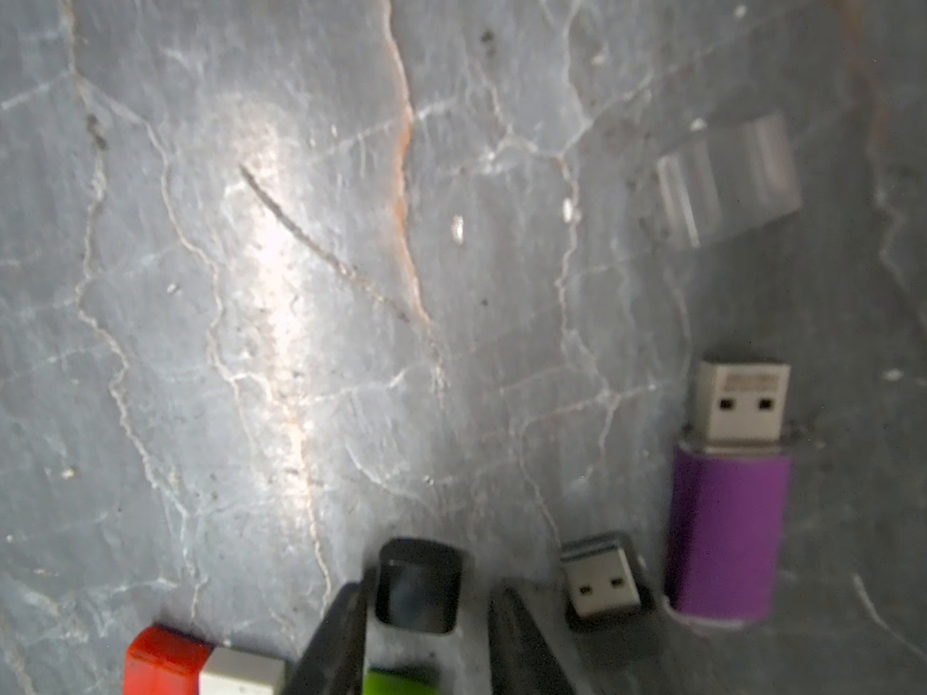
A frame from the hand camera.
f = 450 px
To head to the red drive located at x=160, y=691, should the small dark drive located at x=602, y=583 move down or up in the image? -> Down.
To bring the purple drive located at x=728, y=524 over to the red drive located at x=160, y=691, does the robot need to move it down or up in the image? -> Down.
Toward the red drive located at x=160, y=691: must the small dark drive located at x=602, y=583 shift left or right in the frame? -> Left.
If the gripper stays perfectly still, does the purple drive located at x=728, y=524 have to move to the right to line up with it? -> No.
